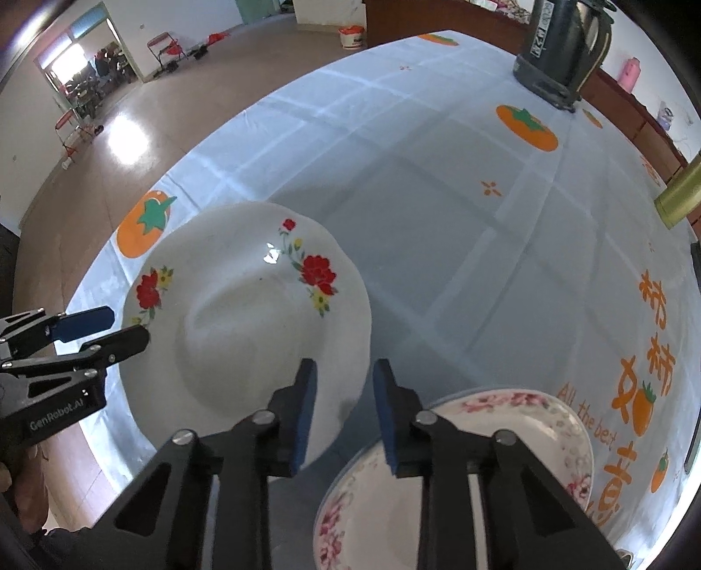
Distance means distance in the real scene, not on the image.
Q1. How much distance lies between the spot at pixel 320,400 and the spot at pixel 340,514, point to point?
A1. 6.5 cm

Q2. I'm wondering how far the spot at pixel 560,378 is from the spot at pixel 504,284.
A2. 8.4 cm

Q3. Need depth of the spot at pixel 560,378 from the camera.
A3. 14.0 cm

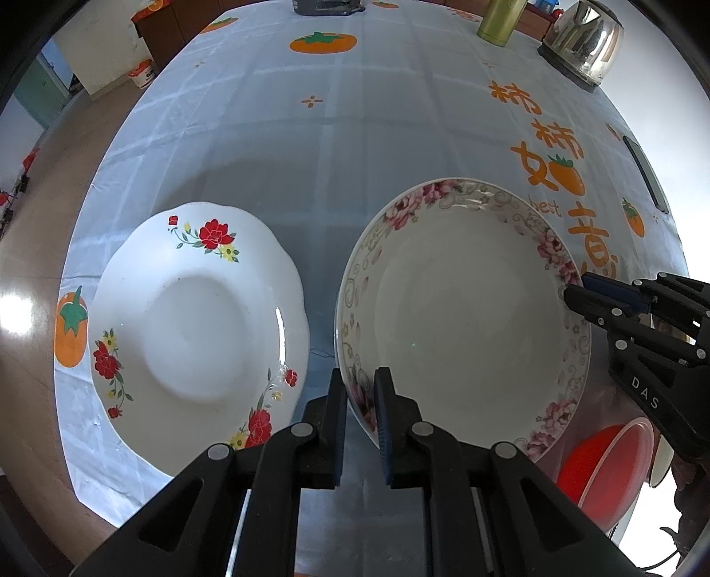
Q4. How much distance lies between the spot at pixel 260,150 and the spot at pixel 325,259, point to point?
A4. 11.9 cm

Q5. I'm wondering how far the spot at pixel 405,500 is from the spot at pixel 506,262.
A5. 17.4 cm

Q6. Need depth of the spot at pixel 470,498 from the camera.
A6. 4.7 cm

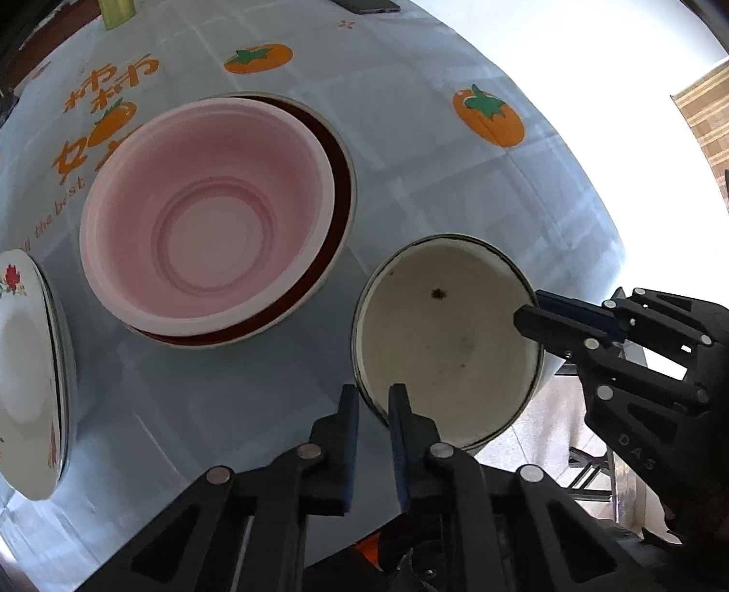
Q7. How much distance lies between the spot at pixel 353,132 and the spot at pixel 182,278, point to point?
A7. 15.3 cm

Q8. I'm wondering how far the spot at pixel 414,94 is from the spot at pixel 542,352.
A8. 23.1 cm

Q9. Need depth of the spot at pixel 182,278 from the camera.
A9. 14.0 cm

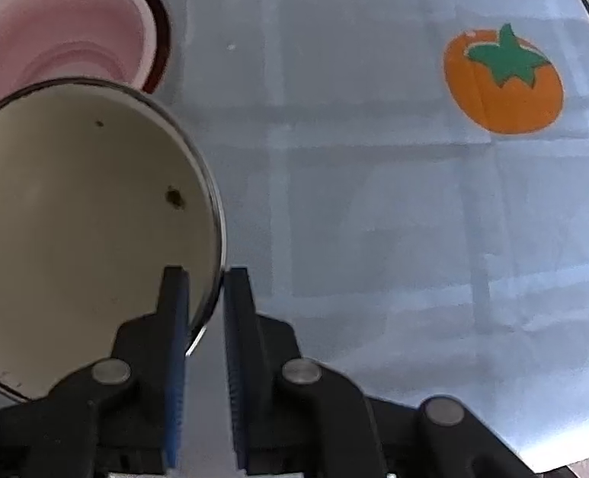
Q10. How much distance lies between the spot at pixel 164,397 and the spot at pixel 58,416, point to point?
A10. 1.9 cm

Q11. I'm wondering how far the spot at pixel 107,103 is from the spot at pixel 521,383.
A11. 23.7 cm

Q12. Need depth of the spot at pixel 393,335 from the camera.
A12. 22.8 cm

